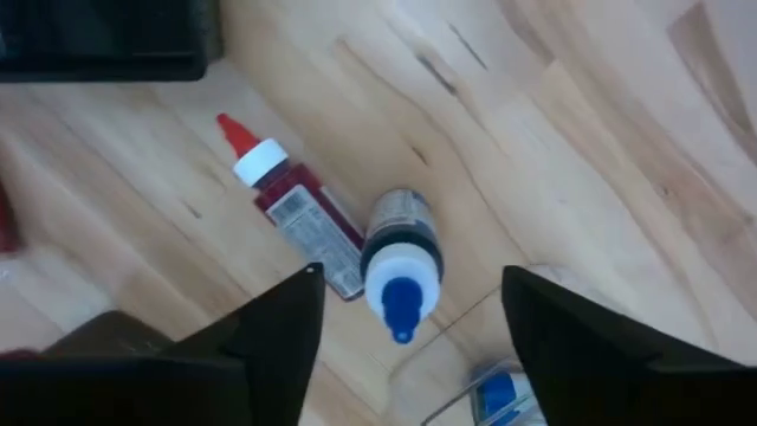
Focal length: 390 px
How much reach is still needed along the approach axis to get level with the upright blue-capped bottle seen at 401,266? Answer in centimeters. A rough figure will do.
3 centimeters
